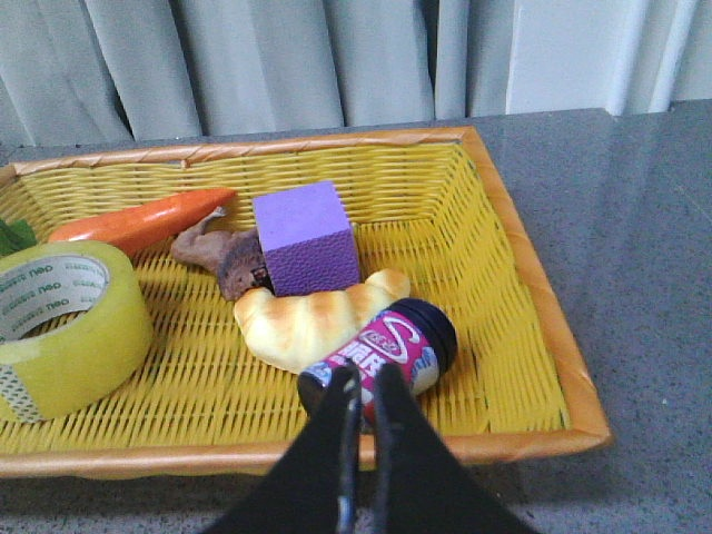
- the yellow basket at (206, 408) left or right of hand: left
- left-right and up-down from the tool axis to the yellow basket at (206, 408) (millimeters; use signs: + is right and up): (-88, -126)
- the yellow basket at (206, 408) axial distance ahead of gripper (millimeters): 171
